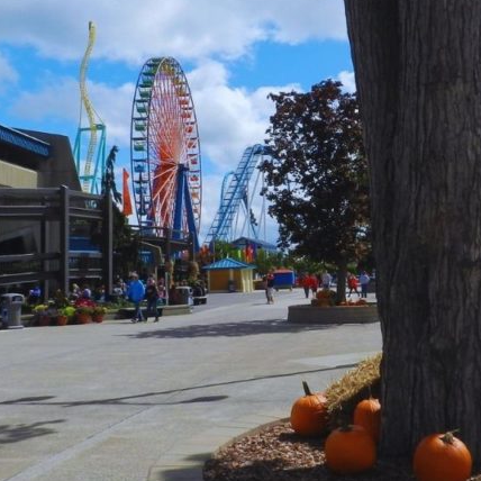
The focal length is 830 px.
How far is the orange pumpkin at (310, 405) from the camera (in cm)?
577.0
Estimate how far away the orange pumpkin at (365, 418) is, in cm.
542.2
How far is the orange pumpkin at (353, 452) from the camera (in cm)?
466.8
